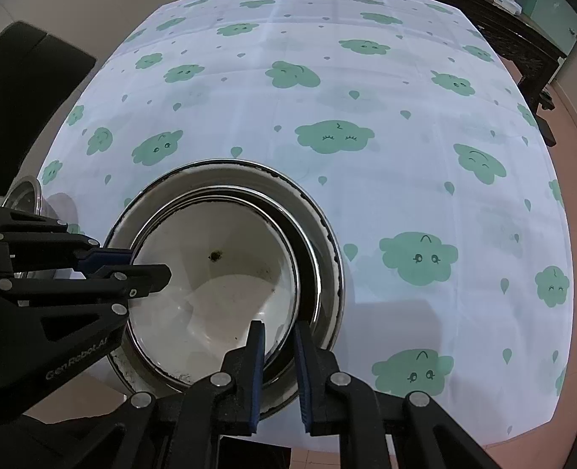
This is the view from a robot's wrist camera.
Question: please estimate depth for the point at <294, 326>
(in inches)
Answer: ~4.6 inches

Question: So how far away from us is the point at <175, 287> in this picture? (in inches)
Answer: ~6.4 inches

Question: ok so the point at <239, 249> and the point at <417, 167>, which one is further away from the camera in this shot
Answer: the point at <417, 167>

Question: The point at <230, 206> is how far from the camera? (in inches)
Answer: ~5.9 inches

Question: From where this photo was taken, how far away is the point at <415, 73>? (in inches)
Answer: ~9.9 inches

Question: What's the distance from my viewpoint to the point at <322, 260>? (in inches)
Answer: ~5.2 inches

